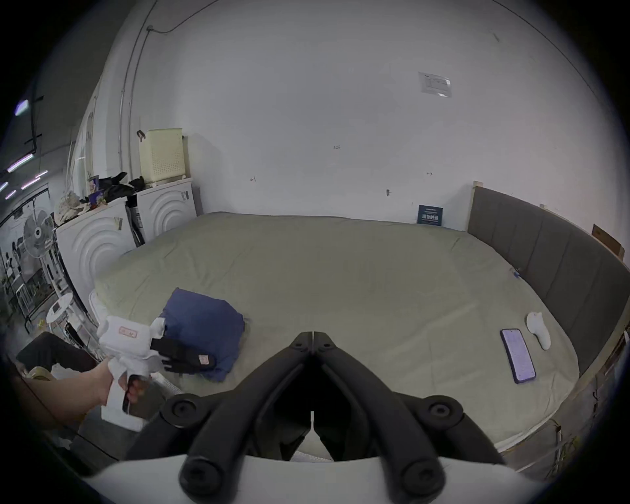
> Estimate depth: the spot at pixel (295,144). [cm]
Roughly 112.5 centimeters from the viewpoint.
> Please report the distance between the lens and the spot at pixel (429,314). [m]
The spot at pixel (429,314) sits about 0.397 meters away.
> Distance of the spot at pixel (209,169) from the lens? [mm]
Estimated at 1364 millimeters.
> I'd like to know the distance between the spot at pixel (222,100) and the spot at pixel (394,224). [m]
About 1.640 meters apart.
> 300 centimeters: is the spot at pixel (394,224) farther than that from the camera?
no
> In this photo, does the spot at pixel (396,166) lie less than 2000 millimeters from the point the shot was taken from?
yes
